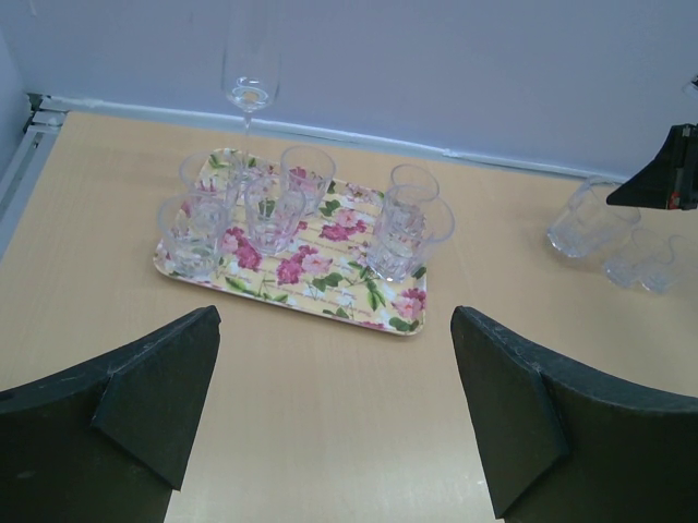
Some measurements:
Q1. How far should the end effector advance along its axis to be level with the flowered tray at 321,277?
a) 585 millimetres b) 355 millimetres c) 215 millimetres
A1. c) 215 millimetres

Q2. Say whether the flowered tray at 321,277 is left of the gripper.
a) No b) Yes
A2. b) Yes

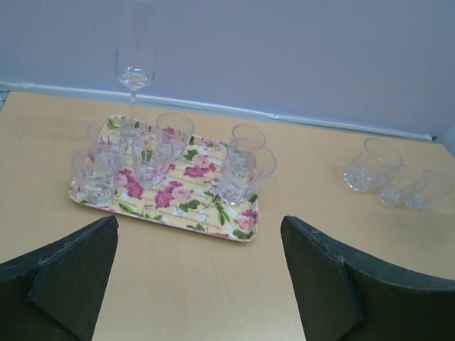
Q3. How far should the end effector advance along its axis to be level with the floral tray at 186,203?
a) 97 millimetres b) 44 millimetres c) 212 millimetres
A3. c) 212 millimetres

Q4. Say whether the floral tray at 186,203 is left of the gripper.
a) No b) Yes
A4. b) Yes

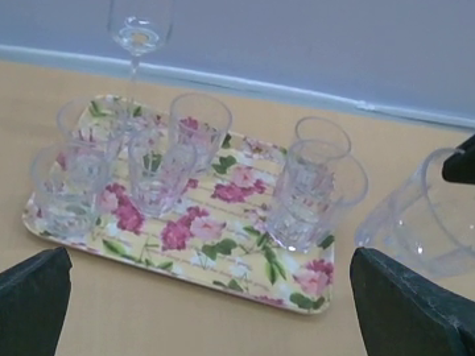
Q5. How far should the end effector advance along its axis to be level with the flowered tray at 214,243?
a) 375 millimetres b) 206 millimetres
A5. b) 206 millimetres

